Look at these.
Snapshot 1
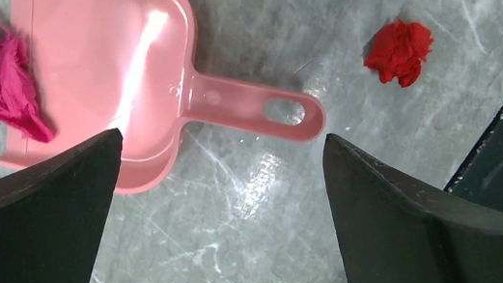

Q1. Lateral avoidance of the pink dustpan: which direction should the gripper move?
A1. right

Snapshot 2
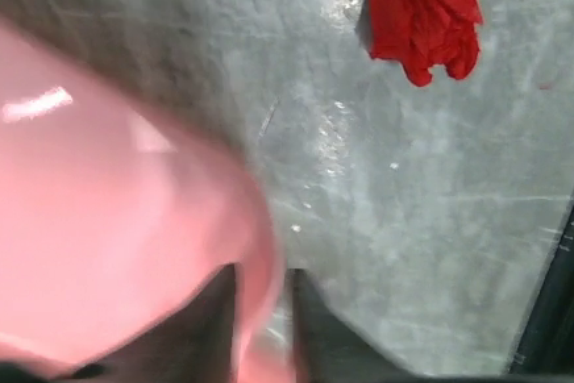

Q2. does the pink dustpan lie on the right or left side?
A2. left

